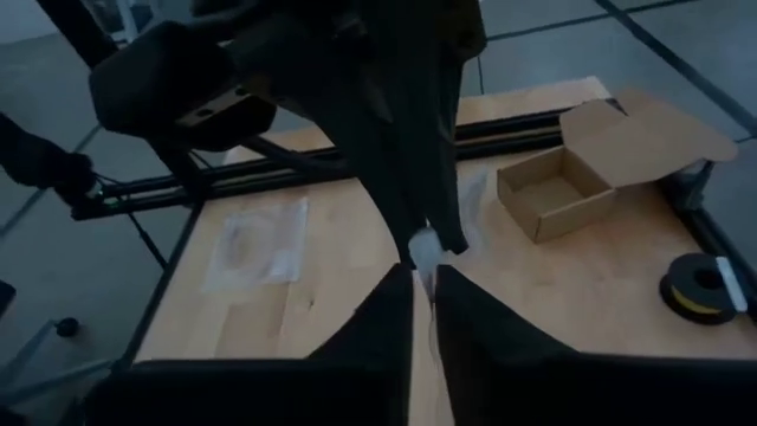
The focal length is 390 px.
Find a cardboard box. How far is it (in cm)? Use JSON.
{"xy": [627, 147], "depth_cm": 49.0}
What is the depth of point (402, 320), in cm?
6.9
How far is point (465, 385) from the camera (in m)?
0.07
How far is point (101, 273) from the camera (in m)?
1.64
